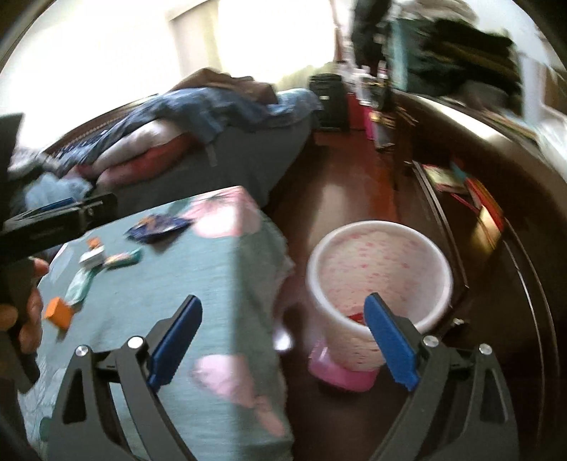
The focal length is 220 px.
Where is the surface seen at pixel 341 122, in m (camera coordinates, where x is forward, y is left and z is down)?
(2.364, -0.700, -1.312)

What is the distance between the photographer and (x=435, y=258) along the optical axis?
0.955ft

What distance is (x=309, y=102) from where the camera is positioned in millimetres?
1640

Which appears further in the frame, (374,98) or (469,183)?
(374,98)

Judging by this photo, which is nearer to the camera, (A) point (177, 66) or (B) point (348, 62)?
(B) point (348, 62)

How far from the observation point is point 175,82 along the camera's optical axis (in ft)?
8.329

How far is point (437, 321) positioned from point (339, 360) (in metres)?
0.249

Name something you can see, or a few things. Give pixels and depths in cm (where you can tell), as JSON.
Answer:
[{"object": "bin", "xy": [382, 225], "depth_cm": 36.6}, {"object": "long dark cabinet", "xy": [496, 198]}, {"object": "bed", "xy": [199, 151], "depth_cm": 61.0}]

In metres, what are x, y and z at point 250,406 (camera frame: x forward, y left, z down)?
(0.128, 0.026, 0.136)

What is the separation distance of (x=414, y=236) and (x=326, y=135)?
2.374m

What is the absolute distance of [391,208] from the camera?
113.4cm

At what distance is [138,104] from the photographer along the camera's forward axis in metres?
2.037

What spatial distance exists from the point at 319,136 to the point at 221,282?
254.7 cm

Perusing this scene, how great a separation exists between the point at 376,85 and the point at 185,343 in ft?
6.154

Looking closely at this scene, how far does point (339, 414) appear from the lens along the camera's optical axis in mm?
420

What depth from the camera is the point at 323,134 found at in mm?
2420

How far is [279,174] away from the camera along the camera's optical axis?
1.207 m

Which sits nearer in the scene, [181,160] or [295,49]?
[181,160]
